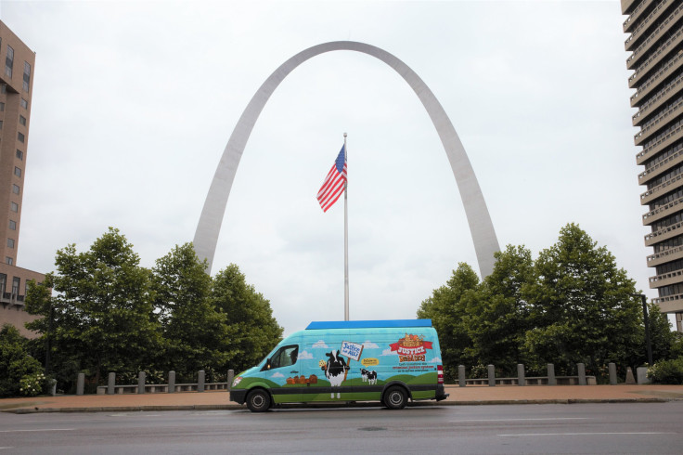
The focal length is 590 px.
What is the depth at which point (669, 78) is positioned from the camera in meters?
71.2

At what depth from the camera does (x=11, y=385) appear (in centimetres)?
2739

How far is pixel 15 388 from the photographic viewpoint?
27.5 m

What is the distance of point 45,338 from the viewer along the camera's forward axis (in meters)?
32.4

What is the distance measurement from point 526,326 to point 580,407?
76.3 feet

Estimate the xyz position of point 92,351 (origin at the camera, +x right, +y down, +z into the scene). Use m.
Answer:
(-14.37, 7.14, 33.94)

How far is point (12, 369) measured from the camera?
27531mm

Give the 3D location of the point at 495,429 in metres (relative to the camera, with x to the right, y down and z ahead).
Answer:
(3.31, 4.35, 12.69)

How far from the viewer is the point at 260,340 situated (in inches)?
2048

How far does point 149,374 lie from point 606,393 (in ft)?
83.9

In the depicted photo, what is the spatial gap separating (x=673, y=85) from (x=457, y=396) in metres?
61.9

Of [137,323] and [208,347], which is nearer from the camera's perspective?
[137,323]

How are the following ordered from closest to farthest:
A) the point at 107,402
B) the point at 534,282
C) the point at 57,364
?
the point at 107,402
the point at 57,364
the point at 534,282

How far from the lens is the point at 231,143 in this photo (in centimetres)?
5128

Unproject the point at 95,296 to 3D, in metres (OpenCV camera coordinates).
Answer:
(-14.25, 4.00, 34.03)

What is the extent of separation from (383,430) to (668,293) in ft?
236

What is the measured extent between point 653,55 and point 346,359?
237 ft

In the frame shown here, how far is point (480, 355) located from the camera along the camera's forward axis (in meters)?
42.9

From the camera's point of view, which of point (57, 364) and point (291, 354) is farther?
point (57, 364)

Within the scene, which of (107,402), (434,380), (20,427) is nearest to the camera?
(20,427)

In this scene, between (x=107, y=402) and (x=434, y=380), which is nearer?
(x=434, y=380)

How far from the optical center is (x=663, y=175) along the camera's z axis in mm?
73625

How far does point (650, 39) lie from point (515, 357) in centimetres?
5341
